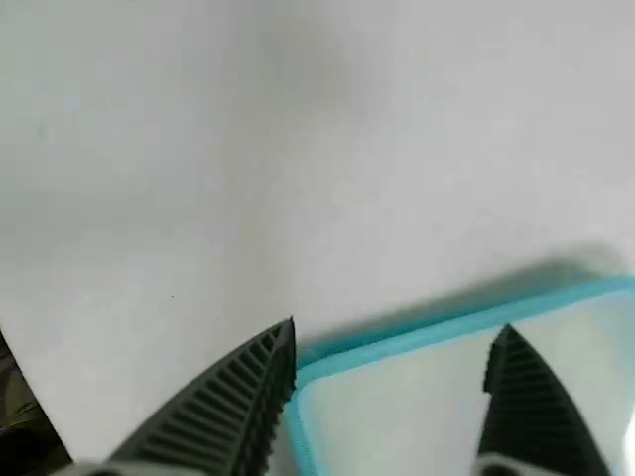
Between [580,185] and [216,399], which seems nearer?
[216,399]

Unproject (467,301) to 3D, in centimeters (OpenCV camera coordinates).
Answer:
(9.5, 4.1, 28.4)

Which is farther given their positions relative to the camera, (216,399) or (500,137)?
(500,137)

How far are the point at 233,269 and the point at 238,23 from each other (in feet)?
0.538

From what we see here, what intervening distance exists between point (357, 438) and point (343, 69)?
239mm

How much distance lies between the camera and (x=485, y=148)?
290 millimetres

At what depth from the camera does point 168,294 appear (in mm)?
288

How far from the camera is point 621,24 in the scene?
0.295 metres

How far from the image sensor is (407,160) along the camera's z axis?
0.291m

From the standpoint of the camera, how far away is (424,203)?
0.947 ft

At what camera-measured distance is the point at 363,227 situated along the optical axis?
289mm

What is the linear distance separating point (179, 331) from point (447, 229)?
0.603 feet

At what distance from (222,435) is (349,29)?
0.280 meters

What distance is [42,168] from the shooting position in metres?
0.293

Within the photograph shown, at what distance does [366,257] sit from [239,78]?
14.5cm

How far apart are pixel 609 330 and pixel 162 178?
300mm

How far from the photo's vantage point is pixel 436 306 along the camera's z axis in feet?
0.932

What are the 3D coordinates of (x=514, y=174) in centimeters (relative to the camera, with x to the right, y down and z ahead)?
(12.7, -4.0, 28.9)

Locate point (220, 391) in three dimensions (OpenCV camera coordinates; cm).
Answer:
(-2.0, 3.3, 9.6)

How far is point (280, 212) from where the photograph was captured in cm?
29.0

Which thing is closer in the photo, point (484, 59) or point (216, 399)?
point (216, 399)
